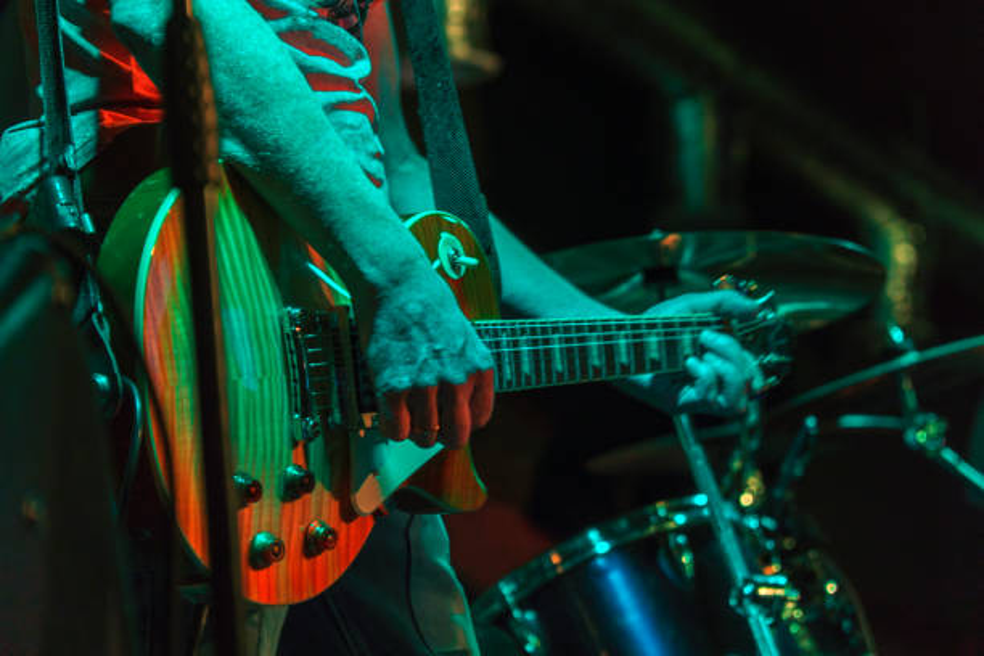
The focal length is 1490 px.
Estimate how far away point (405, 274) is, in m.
1.787
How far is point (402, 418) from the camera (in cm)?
179.0
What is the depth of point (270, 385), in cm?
180.9
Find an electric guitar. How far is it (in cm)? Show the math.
Location: (330, 378)
Endpoints: (151, 373), (769, 349)
Apparent span = sqrt((769 - 151)^2 + (373 - 349)^2) = 618 px
True span ≈ 76.3 cm
Distance from the camera = focal length * true span / apparent span = 1490 * 76.3 / 618 = 184.0 cm
